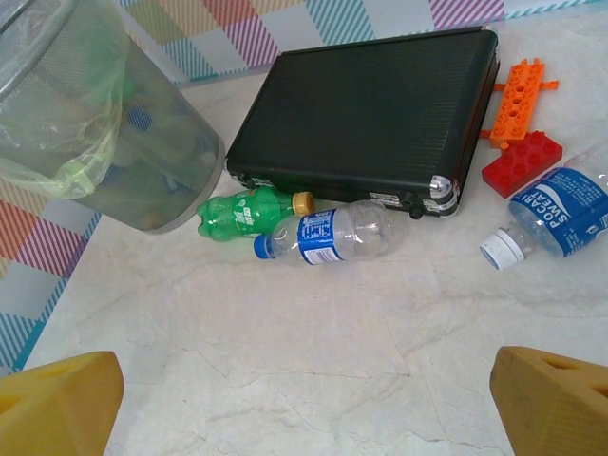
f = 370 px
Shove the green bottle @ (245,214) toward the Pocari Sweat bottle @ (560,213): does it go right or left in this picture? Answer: Right
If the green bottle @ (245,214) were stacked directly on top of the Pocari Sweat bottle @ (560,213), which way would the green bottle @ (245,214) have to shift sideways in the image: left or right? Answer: Right
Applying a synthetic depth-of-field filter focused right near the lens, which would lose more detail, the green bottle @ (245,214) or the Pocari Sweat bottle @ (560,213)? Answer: The green bottle
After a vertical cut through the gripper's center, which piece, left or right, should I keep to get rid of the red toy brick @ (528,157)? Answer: Left
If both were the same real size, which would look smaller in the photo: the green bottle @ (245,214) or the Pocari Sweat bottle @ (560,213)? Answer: The green bottle
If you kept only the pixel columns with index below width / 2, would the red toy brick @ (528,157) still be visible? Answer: No
